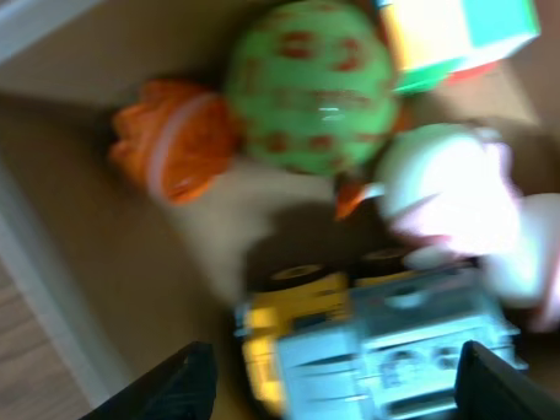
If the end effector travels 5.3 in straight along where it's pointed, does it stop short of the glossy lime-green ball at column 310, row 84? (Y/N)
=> N.
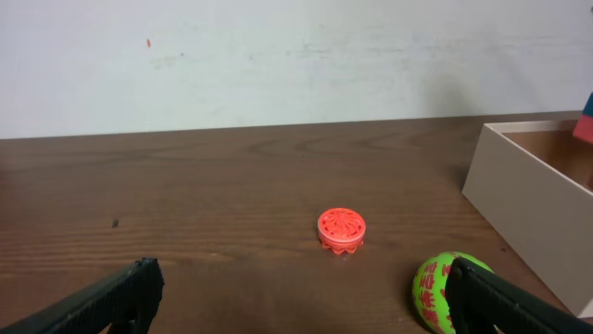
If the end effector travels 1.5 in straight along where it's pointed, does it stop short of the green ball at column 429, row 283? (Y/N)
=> Y.
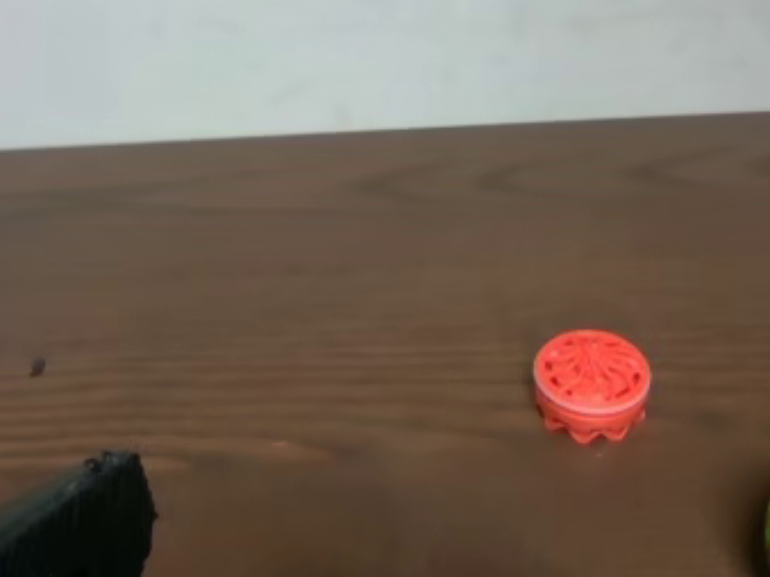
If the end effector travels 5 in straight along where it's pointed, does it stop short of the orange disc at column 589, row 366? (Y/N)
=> Y.
